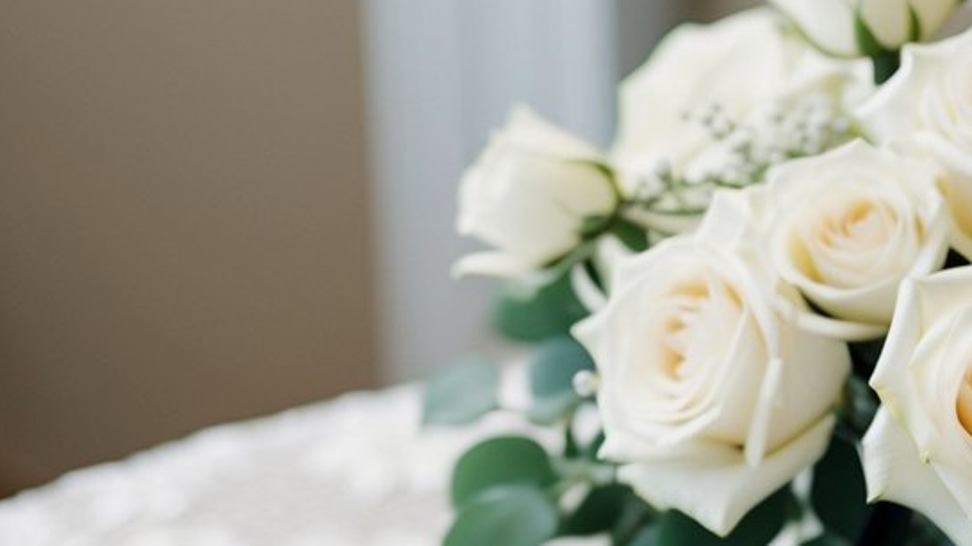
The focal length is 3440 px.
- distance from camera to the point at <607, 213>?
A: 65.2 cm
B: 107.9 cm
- B
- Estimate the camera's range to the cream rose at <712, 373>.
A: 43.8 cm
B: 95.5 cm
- B
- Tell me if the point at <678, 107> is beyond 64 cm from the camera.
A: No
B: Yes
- B
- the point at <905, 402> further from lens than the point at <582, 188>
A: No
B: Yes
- A
